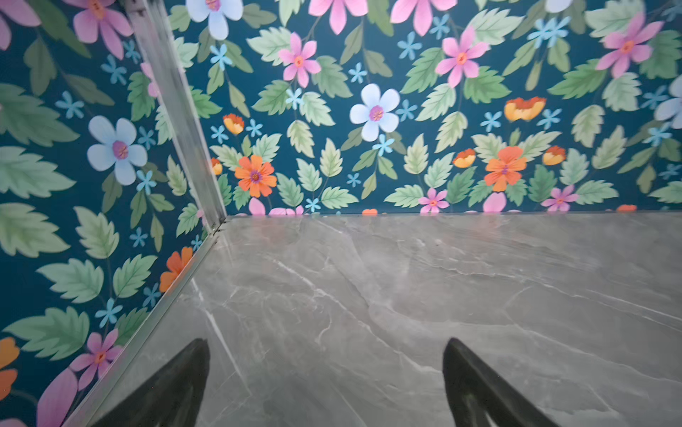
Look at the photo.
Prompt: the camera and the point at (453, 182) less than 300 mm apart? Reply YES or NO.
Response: NO

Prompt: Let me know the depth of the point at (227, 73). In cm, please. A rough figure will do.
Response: Estimated at 41 cm.

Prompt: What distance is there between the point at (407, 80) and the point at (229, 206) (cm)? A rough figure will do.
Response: Around 43 cm, point to point.

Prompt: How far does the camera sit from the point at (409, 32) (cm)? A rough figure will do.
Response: 37 cm.

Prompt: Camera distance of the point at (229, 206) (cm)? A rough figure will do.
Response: 55 cm from the camera.

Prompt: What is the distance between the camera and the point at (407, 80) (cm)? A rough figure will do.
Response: Looks like 40 cm.

